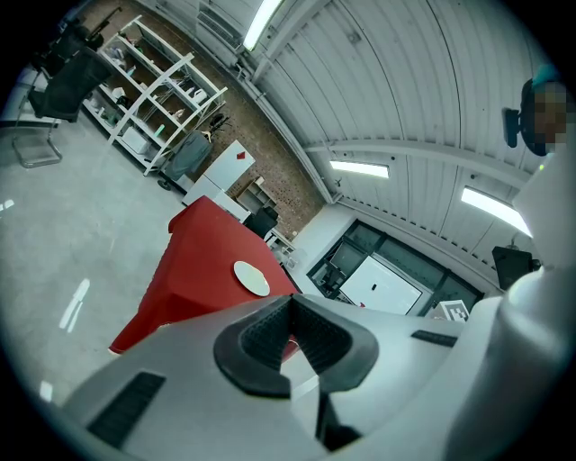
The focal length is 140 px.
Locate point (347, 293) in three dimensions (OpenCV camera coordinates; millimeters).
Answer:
(1125, 1142, 2154)

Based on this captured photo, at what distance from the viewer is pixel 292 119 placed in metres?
2.12

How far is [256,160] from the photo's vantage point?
2335 millimetres

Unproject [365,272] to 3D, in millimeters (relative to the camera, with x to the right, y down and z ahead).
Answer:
(1440, 755, 2137)

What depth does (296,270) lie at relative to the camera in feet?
9.75

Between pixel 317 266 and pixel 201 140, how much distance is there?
10.197 feet

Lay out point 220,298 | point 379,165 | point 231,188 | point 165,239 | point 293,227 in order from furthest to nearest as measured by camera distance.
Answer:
point 293,227
point 231,188
point 379,165
point 165,239
point 220,298

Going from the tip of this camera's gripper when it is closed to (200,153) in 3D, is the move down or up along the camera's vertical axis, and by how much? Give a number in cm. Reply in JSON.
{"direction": "up", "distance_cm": 113.2}

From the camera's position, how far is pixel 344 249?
110.34 inches

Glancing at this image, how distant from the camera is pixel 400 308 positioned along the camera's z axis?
4.982 feet

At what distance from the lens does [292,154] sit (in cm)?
258.1

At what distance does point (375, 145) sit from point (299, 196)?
1901 mm

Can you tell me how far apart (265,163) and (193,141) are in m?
1.32

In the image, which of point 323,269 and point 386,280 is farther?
point 323,269

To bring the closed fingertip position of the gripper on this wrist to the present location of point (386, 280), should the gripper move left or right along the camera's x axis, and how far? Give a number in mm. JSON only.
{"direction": "right", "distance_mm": 1680}

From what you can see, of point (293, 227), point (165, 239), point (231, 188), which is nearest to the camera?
point (165, 239)

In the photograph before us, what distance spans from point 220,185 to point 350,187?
8.302 ft

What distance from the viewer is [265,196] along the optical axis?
265.9cm

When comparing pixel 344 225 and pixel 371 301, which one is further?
pixel 344 225

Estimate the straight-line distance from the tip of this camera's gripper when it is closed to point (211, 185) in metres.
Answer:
2.10

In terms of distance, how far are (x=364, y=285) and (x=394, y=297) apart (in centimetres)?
52.7

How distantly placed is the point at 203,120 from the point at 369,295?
12.833 ft

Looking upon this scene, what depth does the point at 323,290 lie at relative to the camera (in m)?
2.58

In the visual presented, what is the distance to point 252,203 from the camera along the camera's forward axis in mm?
2602

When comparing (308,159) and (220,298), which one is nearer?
(220,298)

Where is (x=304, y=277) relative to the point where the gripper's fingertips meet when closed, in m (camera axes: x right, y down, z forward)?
(0.424, 0.976, 2.687)

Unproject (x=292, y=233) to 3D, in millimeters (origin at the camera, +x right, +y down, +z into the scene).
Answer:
(210, 96, 3345)
